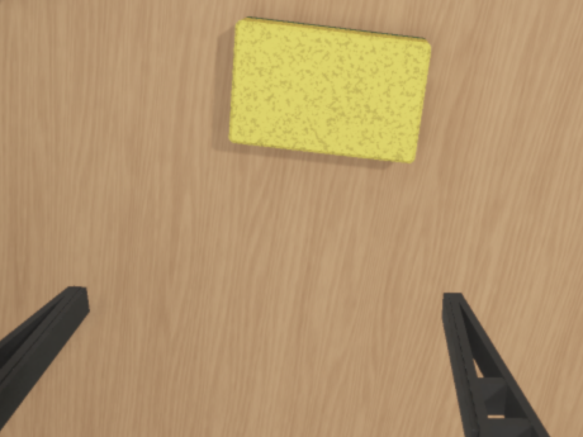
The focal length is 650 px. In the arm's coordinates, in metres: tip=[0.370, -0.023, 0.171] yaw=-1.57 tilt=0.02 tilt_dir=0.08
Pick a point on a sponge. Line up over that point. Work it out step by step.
Sponge: at (327, 89)
Where the gripper would land: (330, 86)
Gap right in the image ≈ -0.001 m
Gap up in the image ≈ -0.002 m
Image right, in the arm's axes = (cos(yaw), sin(yaw)) = (cos(-1.57), sin(-1.57)) = (0.001, -1.000)
Image up, in the arm's axes = (-sin(yaw), cos(yaw)) = (1.000, 0.001)
Move = gap right × image right + gap up × image up = -0.001 × (0.001, -1.000) + (-0.002) × (1.000, 0.001) = (-0.002, 0.001) m
Goal = tip + move = (0.370, -0.023) + (-0.002, 0.001) = (0.368, -0.022) m
Distance to move = √((-0.002)² + 0.001²) = 0.002 m
Lined up before moving (within 0.02 m)? 0.002 < 0.02, so yes
